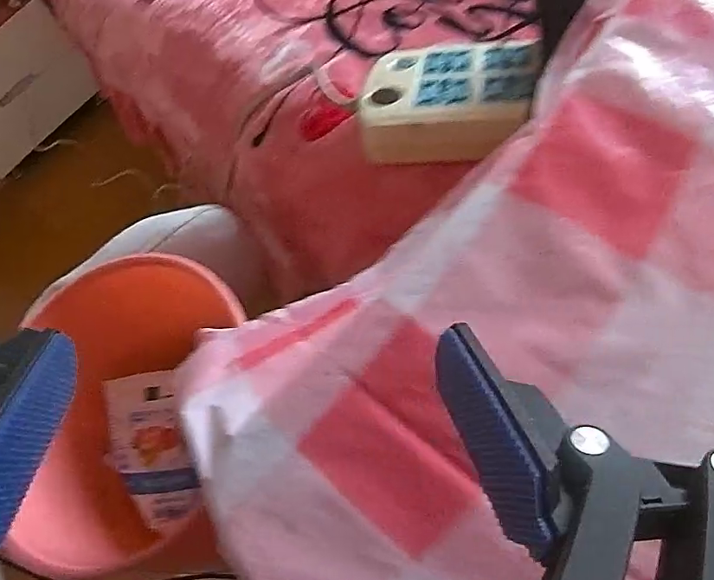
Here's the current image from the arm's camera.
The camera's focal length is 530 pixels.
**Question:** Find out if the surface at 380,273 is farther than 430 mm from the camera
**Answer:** Nope

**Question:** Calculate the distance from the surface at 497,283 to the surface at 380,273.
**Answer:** Roughly 74 mm

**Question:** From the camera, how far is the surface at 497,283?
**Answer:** Roughly 169 mm

